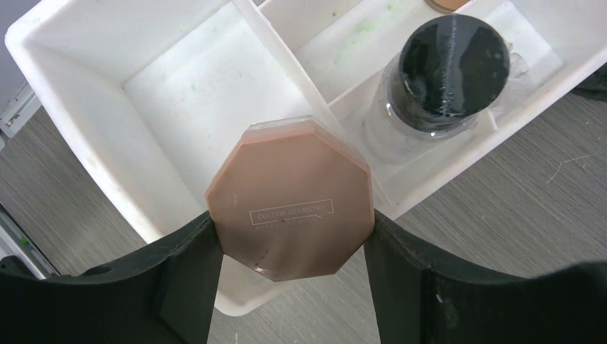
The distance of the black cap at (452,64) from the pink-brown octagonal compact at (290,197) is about 7 centimeters.
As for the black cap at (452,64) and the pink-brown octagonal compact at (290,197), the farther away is the pink-brown octagonal compact.
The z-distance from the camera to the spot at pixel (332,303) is 37 centimeters.
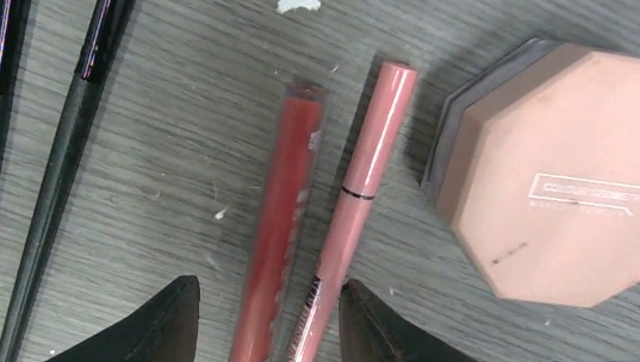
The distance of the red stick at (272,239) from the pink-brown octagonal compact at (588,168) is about 8 centimeters.
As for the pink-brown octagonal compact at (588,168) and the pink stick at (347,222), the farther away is the pink stick.
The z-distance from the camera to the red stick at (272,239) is 14 centimeters.
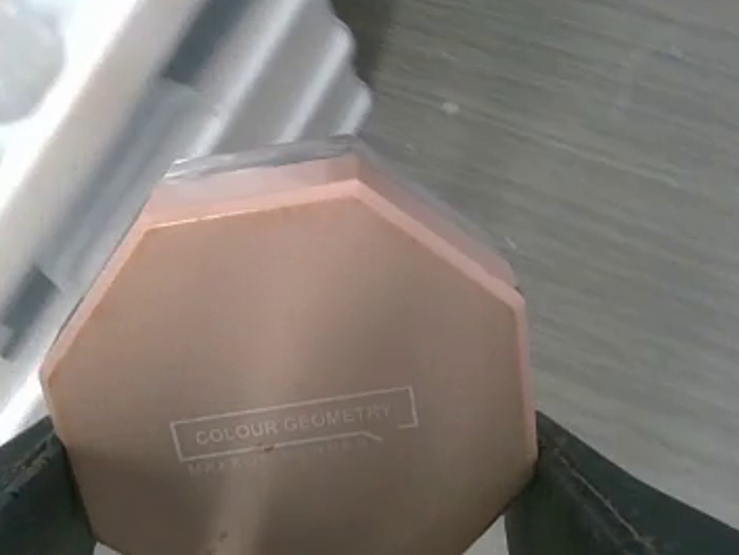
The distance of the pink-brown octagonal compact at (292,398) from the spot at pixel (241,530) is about 2 centimeters.
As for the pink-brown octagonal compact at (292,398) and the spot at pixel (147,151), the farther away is the spot at pixel (147,151).
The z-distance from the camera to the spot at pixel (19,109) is 24 centimeters.
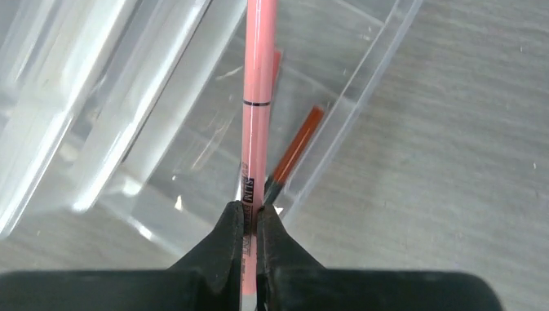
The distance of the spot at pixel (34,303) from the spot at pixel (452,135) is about 28 centimeters.
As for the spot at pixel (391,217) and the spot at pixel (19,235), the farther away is the spot at pixel (19,235).
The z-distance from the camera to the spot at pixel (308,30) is 28 centimeters.
